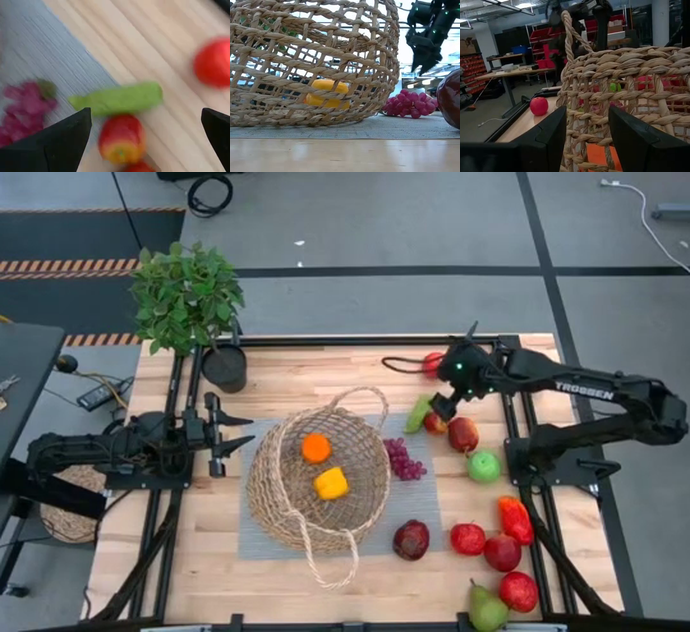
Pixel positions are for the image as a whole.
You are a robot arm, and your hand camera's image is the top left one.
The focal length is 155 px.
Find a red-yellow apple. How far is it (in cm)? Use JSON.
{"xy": [121, 137], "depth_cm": 17.8}
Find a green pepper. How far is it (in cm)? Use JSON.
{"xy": [118, 98], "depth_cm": 20.1}
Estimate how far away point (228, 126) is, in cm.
8.0
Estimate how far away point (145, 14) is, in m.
0.257
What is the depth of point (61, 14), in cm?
25.8
